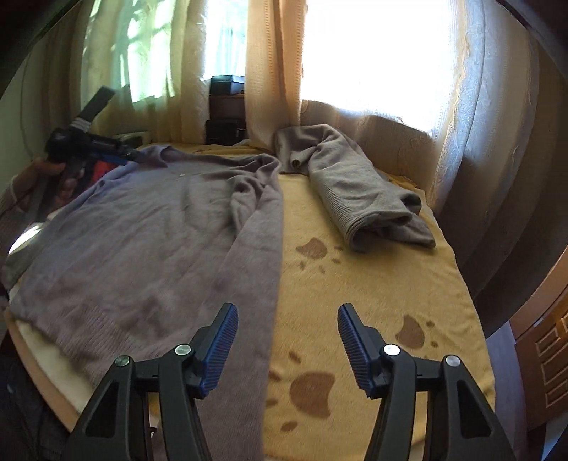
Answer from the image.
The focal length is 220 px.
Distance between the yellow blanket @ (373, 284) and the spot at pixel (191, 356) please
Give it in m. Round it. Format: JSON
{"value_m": 0.22}
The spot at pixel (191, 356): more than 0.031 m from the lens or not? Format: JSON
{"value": true}
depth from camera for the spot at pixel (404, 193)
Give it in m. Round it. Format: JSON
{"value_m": 0.34}
